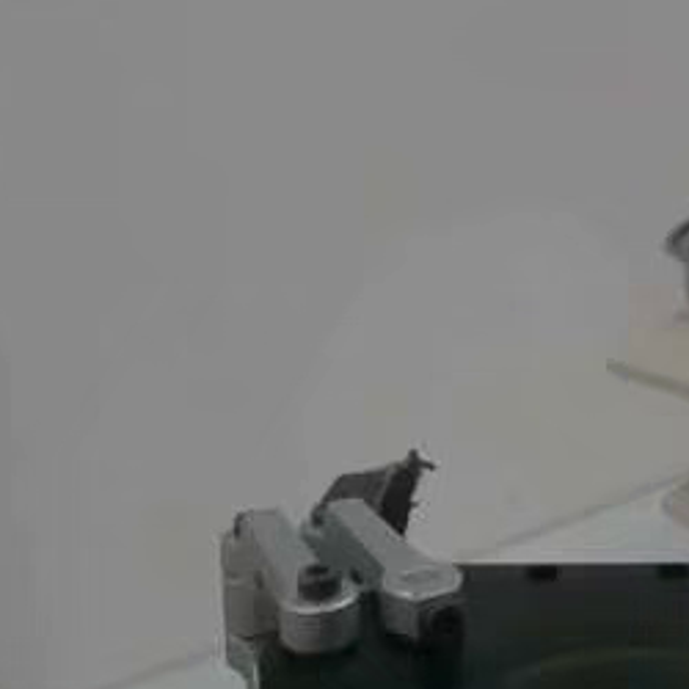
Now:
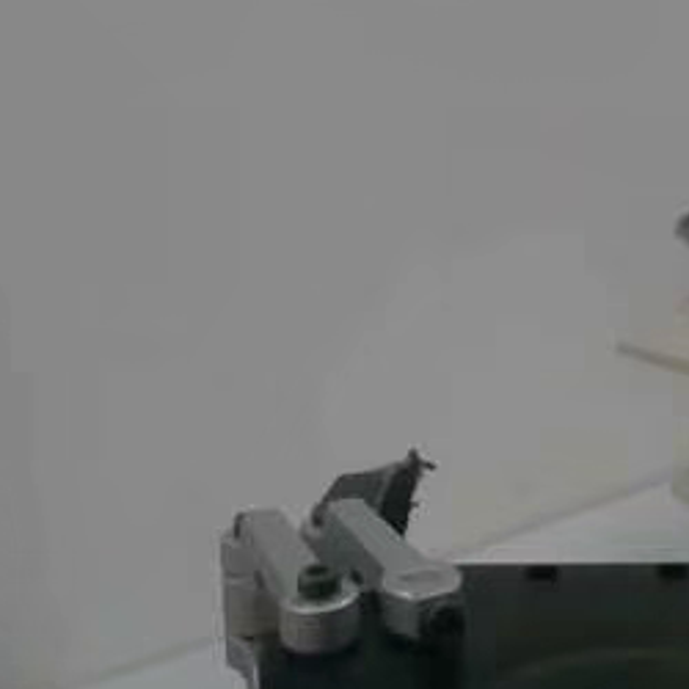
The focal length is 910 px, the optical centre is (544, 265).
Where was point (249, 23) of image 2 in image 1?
[235, 36]
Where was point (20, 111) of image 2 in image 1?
[4, 126]
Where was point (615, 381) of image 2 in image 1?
[605, 391]
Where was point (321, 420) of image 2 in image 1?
[310, 434]
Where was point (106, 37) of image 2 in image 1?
[90, 50]
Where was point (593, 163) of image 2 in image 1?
[582, 174]
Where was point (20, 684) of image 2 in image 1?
out of view
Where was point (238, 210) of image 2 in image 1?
[225, 224]
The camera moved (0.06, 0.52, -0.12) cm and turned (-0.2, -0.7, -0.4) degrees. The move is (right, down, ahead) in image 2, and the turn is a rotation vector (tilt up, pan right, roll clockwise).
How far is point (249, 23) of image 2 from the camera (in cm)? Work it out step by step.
Same point in image 1: (235, 36)
Lens distortion: small
Without the rotation = (235, 36) rotated by (0.2, 0.7, 0.4) degrees = (249, 31)
Shift in y = 31 − 23 = 8 px, too small to triangulate
Depth by eye ≈ 57.6 cm
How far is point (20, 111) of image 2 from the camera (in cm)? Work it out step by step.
Same point in image 1: (4, 126)
Lens distortion: small
Without the rotation = (4, 126) rotated by (0.2, 0.7, 0.4) degrees = (20, 120)
Shift in y = 120 − 111 = 9 px, too small to triangulate
Depth by eye ≈ 54.7 cm
